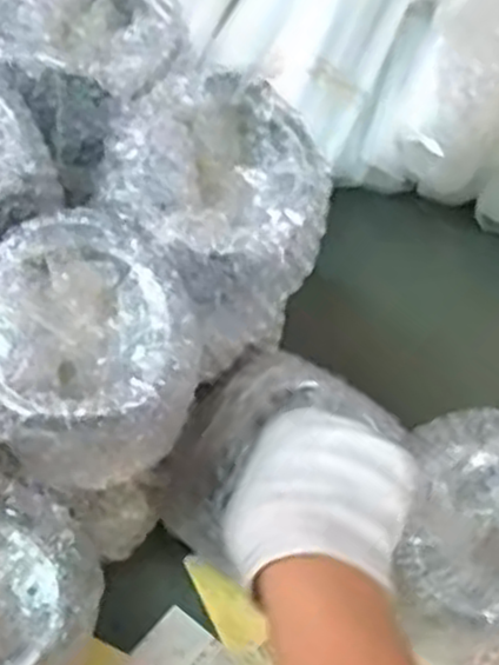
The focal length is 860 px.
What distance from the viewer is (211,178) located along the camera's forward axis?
1.542 ft

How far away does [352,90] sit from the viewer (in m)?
0.67

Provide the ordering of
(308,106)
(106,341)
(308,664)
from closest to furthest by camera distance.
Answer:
(308,664)
(106,341)
(308,106)

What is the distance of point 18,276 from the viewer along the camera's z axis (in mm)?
407

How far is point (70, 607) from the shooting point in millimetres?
437

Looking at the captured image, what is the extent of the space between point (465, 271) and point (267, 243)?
31.6 centimetres

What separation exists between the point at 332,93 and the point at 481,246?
0.17 meters

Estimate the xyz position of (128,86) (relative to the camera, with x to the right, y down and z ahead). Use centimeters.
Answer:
(-6.3, -12.4, 46.4)

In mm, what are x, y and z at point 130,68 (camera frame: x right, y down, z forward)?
(-63, -134, 468)

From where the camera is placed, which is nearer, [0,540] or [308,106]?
[0,540]

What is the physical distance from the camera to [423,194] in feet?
2.32

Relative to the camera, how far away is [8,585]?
0.44 metres

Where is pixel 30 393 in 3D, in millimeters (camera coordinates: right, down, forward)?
(-100, 27, 383)

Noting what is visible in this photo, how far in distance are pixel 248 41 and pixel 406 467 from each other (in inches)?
16.95

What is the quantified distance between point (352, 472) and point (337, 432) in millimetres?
22

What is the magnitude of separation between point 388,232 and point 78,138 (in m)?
0.32

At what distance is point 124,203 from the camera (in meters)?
0.44

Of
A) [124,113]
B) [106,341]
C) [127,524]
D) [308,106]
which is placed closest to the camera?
[106,341]

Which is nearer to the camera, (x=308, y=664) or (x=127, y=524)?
(x=308, y=664)

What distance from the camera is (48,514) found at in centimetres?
45.6

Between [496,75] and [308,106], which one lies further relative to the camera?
[308,106]

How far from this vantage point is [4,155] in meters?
0.44

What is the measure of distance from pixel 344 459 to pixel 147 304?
121 mm
